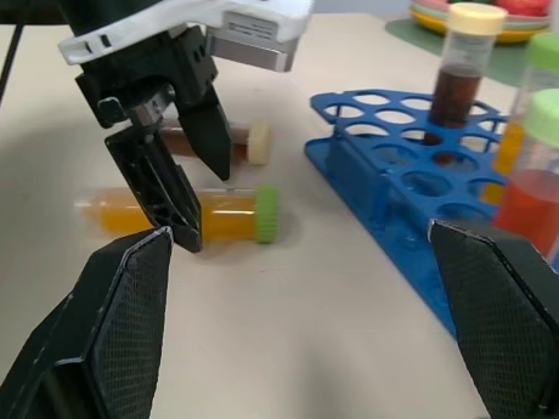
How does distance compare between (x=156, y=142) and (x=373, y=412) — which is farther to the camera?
(x=156, y=142)

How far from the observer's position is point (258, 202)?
10.90 inches

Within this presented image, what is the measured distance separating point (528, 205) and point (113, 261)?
170 mm

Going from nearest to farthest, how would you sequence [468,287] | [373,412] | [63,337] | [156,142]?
[63,337] < [468,287] < [373,412] < [156,142]

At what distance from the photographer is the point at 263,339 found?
0.719 feet

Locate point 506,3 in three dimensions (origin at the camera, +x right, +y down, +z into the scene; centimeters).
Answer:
(30.4, -27.7, 66.6)

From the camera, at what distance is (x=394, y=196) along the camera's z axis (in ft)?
0.916

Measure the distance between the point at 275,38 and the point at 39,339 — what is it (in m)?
0.171

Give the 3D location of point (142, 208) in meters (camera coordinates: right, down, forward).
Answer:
(-0.071, -0.001, 0.247)

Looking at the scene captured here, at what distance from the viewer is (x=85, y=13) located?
20.5 cm

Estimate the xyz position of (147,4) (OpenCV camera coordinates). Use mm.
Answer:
(-58, -90, 212)

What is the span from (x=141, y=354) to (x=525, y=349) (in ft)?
0.192

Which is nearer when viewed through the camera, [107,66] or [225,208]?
[107,66]

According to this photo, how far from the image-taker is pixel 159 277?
93mm

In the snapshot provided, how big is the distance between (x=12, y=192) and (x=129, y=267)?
0.276m

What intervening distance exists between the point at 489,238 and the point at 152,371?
62mm

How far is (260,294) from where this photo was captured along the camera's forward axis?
24.4cm

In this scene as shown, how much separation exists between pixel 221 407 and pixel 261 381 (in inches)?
0.81

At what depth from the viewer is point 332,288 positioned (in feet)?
0.829

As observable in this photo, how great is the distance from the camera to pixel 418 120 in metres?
0.337

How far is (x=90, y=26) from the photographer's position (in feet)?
0.679

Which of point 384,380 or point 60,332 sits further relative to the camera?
point 384,380

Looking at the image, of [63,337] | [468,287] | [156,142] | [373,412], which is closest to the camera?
[63,337]
